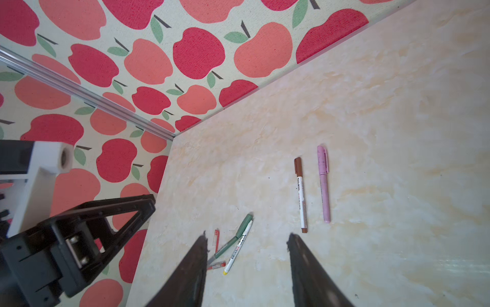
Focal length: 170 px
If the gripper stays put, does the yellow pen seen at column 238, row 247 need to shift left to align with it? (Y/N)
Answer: N
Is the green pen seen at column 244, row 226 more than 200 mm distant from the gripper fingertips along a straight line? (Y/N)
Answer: Y
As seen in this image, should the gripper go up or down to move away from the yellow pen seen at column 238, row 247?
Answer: Up
